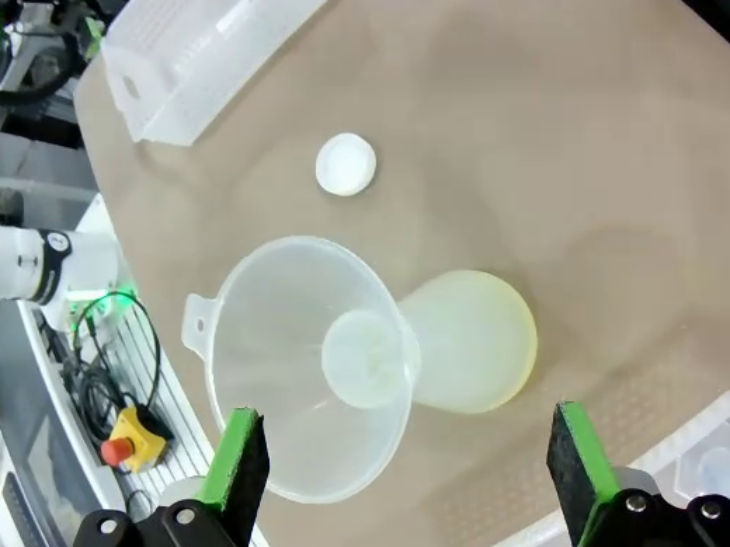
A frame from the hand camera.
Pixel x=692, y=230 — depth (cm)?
It's 30.1 centimeters away.
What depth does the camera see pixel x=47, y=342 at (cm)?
Around 86.7 centimeters.
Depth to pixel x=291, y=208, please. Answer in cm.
Looks like 46.1 centimeters.
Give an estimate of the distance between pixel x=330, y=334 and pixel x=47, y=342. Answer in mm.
About 889 millimeters apart.
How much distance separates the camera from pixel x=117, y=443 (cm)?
I'd say 65.2 centimeters.
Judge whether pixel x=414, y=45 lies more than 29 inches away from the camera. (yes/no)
No.
